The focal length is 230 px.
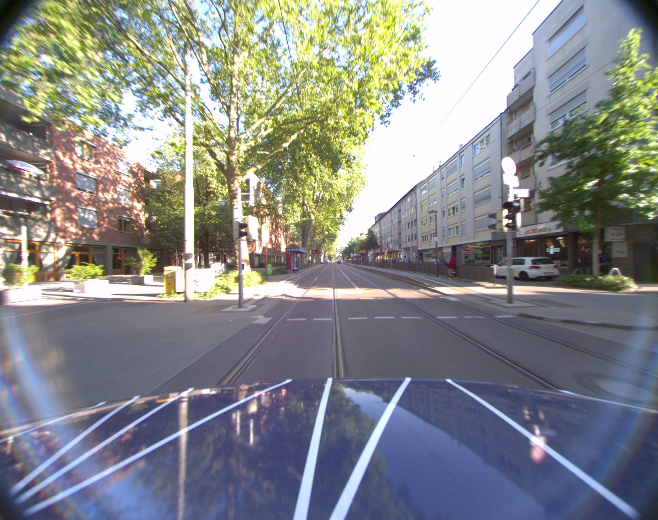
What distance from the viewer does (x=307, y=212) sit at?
39533 mm

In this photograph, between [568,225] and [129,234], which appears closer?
[568,225]

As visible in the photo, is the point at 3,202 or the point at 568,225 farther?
the point at 3,202

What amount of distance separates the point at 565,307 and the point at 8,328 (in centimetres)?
1616

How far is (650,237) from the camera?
1218cm

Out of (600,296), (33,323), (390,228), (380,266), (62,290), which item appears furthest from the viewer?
(390,228)

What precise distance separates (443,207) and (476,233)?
877 centimetres

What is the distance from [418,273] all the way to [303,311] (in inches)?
603

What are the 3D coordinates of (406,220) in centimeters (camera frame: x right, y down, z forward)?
(1672, -932, 5077)

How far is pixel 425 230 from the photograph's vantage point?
40.5m

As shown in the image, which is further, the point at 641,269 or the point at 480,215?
the point at 480,215

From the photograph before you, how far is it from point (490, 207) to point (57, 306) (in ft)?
104

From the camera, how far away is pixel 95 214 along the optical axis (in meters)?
21.5

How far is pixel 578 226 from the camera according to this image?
39.7 ft

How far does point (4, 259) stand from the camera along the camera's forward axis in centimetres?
1530

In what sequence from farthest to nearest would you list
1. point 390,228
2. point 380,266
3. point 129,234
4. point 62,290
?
point 390,228 > point 380,266 > point 129,234 > point 62,290

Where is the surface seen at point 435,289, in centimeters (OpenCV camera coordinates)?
(504, 130, 1109)

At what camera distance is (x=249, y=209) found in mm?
7586

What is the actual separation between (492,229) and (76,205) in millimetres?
29862

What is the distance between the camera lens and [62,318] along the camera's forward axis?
24.0 feet

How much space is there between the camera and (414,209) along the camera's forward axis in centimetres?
4589

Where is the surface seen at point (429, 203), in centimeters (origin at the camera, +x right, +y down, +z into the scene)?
(1638, -977, 3833)

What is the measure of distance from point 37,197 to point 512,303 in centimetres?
2979
